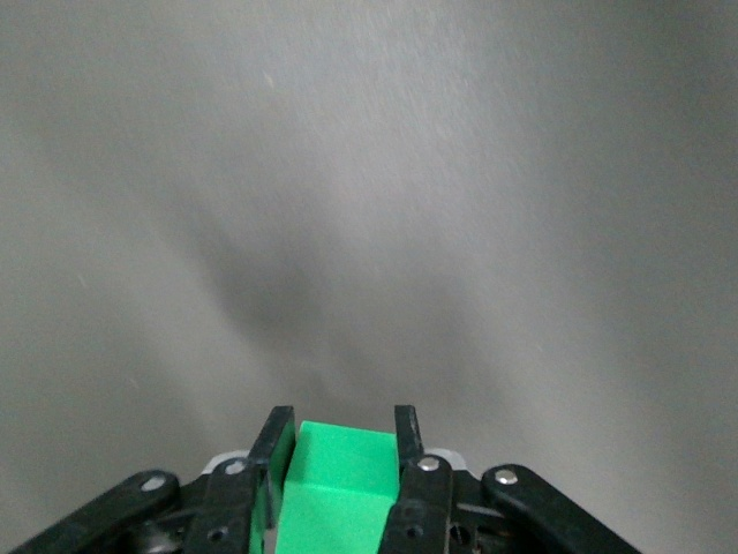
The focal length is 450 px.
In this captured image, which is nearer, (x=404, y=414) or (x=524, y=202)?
(x=404, y=414)

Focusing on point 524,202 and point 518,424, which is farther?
point 518,424

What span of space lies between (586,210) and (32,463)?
324 millimetres

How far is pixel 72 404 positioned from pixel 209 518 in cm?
20.1

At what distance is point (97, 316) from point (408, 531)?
8.38 inches

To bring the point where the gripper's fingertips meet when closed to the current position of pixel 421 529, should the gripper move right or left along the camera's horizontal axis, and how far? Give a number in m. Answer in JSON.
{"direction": "right", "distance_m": 0.020}

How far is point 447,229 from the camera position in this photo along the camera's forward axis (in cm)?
21.9

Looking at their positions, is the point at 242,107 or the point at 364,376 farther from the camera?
the point at 364,376

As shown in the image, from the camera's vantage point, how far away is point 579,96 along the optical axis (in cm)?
20.2

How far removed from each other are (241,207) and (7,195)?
0.394 feet

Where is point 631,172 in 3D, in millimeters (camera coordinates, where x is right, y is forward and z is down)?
(122, 208, -51)

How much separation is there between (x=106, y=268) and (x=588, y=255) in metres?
0.243

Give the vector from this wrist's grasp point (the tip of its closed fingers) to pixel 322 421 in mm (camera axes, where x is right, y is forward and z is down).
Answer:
(-17, 75, 13)

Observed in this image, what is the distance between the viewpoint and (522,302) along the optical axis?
222mm

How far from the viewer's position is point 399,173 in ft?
0.707

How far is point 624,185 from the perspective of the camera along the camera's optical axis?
8.25 inches

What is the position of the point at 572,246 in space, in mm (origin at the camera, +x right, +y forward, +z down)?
(97, 215, -17)

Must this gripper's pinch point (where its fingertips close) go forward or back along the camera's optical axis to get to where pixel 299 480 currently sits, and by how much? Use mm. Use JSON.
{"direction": "back", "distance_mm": 31}

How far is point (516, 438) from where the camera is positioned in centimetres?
23.5

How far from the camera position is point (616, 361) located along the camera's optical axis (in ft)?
0.738

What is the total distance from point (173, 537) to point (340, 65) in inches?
7.63

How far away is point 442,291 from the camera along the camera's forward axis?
225mm

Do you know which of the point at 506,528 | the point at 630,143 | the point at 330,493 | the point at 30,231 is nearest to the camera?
the point at 506,528

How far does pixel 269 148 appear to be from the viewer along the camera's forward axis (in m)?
0.216

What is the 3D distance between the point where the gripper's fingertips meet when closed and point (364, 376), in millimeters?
72

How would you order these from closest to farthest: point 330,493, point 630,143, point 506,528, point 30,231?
1. point 506,528
2. point 330,493
3. point 630,143
4. point 30,231

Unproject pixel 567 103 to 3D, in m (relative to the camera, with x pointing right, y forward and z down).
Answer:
(0.089, 0.203, -0.082)
